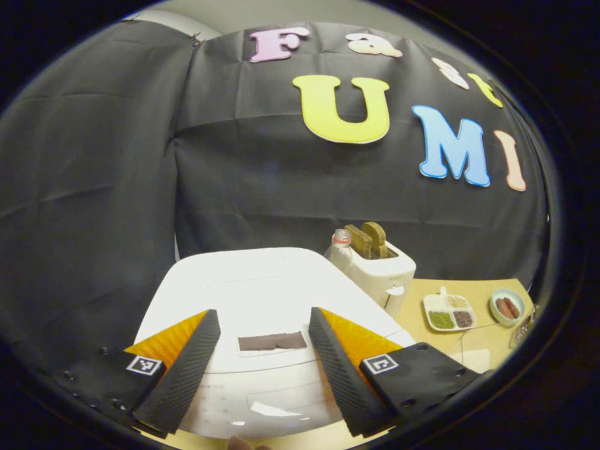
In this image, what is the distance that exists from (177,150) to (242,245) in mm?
550

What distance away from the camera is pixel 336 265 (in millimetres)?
373

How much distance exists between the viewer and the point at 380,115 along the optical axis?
1.828 feet

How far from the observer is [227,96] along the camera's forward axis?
0.62 m

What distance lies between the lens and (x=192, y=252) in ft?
2.60

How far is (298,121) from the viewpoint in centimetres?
61.7

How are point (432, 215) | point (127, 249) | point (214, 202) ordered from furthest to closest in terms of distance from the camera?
1. point (214, 202)
2. point (432, 215)
3. point (127, 249)

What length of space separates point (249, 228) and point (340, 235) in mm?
452

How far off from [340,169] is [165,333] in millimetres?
663

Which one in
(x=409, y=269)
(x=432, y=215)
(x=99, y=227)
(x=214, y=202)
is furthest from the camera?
(x=214, y=202)

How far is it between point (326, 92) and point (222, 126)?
0.42m

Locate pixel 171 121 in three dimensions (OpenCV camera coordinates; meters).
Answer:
(-0.529, -0.524, 0.622)

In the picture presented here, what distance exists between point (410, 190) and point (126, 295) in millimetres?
1104

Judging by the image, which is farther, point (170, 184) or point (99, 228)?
point (170, 184)

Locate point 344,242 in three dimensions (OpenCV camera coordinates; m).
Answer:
(0.083, 0.036, 0.358)

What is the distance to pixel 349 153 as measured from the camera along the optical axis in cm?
62.3

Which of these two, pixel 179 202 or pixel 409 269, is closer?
pixel 409 269

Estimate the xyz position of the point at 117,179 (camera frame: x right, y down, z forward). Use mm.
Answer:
(-597, -184, 439)

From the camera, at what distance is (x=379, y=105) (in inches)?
21.55

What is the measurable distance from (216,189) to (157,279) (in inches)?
19.27

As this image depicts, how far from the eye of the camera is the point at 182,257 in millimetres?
802

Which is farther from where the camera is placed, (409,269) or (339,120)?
(339,120)

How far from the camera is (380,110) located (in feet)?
1.81
